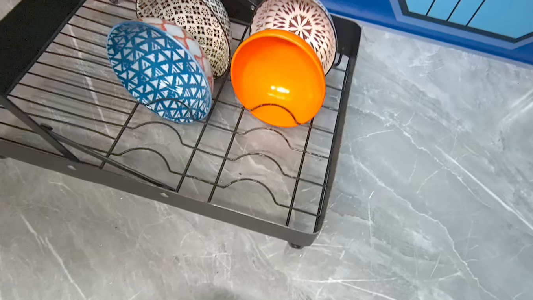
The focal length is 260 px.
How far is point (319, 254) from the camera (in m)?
0.31
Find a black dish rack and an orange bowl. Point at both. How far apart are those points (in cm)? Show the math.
Black dish rack: at (33, 99), depth ≈ 34.7 cm
Orange bowl: at (277, 69), depth ≈ 33.1 cm
Difference across the image ≈ 32.3 cm
Depth difference = 34.7 - 33.1 = 1.6 cm
Total distance = sqrt(difference across the image^2 + depth difference^2) = sqrt(32.3^2 + 1.6^2) = 32.3 cm
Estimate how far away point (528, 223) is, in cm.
35.3
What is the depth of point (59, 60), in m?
0.37
